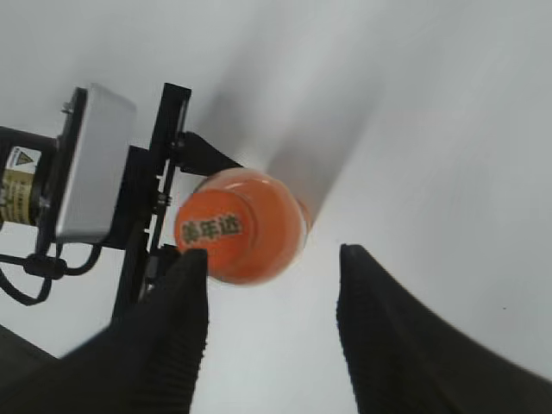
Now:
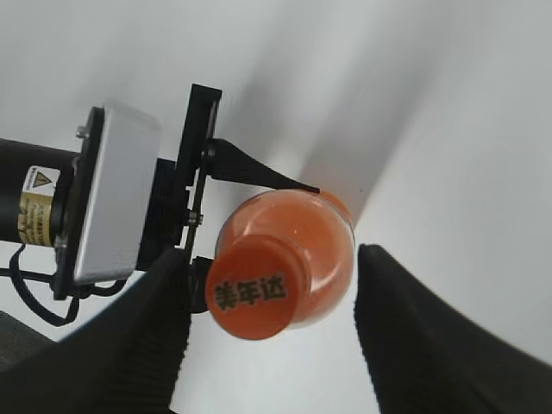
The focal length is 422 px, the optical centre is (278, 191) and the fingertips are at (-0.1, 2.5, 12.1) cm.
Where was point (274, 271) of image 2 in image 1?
[230, 212]
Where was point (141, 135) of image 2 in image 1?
[119, 114]
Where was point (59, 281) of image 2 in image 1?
[42, 236]
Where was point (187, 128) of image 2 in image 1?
[159, 122]
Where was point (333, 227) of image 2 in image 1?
[285, 202]
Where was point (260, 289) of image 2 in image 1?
[218, 226]
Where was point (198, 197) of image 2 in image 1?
[168, 182]
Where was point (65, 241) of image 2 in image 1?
[49, 201]
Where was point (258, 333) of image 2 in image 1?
[216, 262]
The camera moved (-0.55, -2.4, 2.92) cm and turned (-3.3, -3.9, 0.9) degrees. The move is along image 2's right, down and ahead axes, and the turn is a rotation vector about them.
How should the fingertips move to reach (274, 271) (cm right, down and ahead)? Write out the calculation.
In image 1: (230, 212)
Lens distortion: small
Without the rotation = (230, 212) rotated by (3.3, 3.9, -0.9) degrees = (259, 188)
Disparity in y = 188 − 271 = -83 px
Pixels from centre = 188 − 191 = -3 px
Depth = (focal length × move down − pixels from centre × move ahead) ÷ disparity = (422 × (-2.4) − (-3) × 2.92) ÷ (-83) = (-1012.8 − (-8.76)) ÷ (-83) = -1004.04 ÷ (-83) = 12.1 cm
Right of the camera = (x − centre x) × depth ÷ focal length = (274 − 278) × 12.1 ÷ 422 = -0.1 cm
Down from the camera = (y − centre y) × depth ÷ focal length = (271 − 191) × 12.1 ÷ 422 = 2.3 cm
From the fingertips = (right, down, depth) − fingertips = (-0.1, 2.3, 12.1) − (-0.1, 2.5, 12.1) = (0.0, -0.2, 0.0) cm
Is that point where the fingertips would close? yes
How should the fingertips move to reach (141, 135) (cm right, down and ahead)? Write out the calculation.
In image 1: (119, 114)
Lens distortion: small
Without the rotation = (119, 114) rotated by (3.3, 3.9, -0.9) degrees = (148, 93)
Disparity in y = 93 − 135 = -42 px
Pixels from centre = 93 − 191 = -98 px
Depth = (focal length × move down − pixels from centre × move ahead) ÷ disparity = (422 × (-2.4) − (-98) × 2.92) ÷ (-42) = (-1012.8 − (-286.16)) ÷ (-42) = -726.64 ÷ (-42) = 17.3 cm
Right of the camera = (x − centre x) × depth ÷ focal length = (141 − 278) × 17.3 ÷ 422 = -5.6 cm
Down from the camera = (y − centre y) × depth ÷ focal length = (135 − 191) × 17.3 ÷ 422 = -2.3 cm
From the fingertips = (right, down, depth) − fingertips = (-5.6, -2.3, 17.3) − (-0.1, 2.5, 12.1) = (-5.5, -4.8, 5.2) cm
Is that point where the fingertips would close? no
